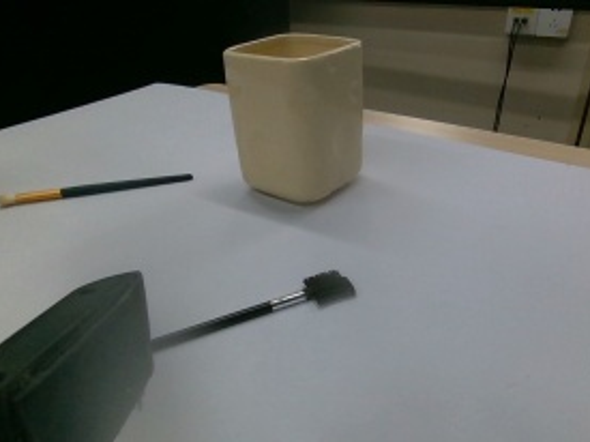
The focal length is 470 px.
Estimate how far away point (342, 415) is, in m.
0.207
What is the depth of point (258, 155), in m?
0.357
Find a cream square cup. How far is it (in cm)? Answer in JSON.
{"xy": [295, 112], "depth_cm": 31.8}
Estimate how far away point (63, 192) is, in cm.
39.2
